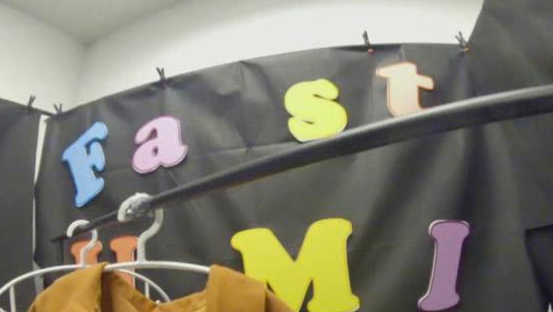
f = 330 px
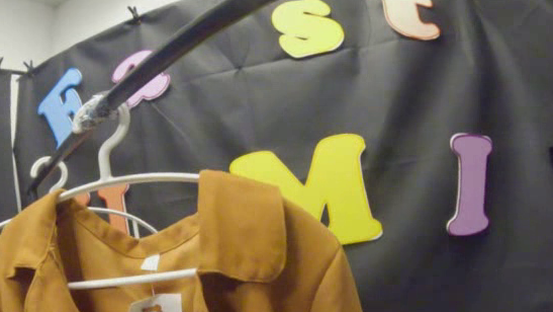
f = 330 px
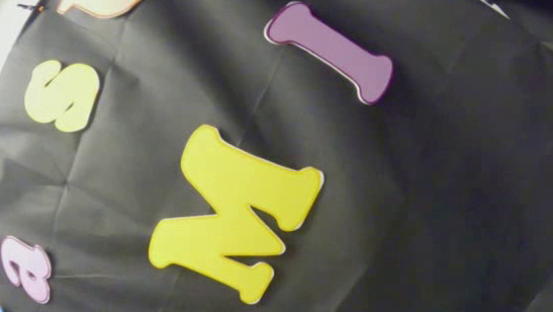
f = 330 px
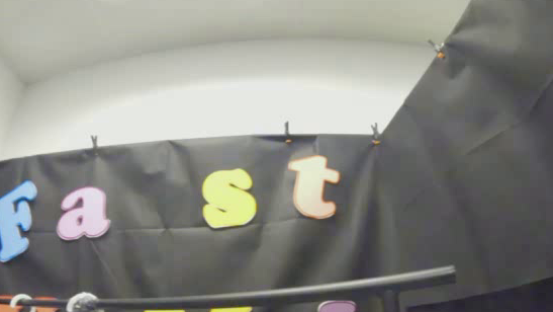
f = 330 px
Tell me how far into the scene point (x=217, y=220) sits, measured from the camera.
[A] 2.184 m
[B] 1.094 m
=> [B] 1.094 m
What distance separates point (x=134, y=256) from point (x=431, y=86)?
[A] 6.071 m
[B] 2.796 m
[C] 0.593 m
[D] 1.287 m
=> [D] 1.287 m
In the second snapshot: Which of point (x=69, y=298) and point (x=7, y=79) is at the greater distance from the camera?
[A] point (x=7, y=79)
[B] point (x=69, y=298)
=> [A] point (x=7, y=79)
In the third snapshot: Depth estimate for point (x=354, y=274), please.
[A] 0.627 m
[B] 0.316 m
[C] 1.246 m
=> [A] 0.627 m
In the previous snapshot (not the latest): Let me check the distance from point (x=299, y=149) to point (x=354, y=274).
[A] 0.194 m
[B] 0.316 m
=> [B] 0.316 m
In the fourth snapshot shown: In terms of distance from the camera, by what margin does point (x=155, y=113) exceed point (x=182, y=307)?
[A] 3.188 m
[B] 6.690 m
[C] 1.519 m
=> [C] 1.519 m
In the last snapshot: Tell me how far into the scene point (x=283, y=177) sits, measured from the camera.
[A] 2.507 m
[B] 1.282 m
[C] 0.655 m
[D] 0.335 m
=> [B] 1.282 m
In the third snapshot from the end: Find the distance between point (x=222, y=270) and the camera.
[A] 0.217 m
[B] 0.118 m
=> [A] 0.217 m
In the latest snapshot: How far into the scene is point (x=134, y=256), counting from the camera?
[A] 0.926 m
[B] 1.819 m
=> [A] 0.926 m
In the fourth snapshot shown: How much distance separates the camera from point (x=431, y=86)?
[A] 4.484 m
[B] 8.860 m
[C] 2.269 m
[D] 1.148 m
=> [D] 1.148 m
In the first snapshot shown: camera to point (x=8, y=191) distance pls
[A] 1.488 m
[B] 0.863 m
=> [B] 0.863 m
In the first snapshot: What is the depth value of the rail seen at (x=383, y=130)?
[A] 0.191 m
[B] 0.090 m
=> [A] 0.191 m
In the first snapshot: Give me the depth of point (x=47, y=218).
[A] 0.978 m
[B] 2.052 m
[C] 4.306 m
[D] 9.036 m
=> [A] 0.978 m
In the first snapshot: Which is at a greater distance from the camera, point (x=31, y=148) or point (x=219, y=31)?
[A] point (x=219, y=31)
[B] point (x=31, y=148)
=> [A] point (x=219, y=31)
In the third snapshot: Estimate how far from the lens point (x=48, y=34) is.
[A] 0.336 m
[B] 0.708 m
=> [B] 0.708 m
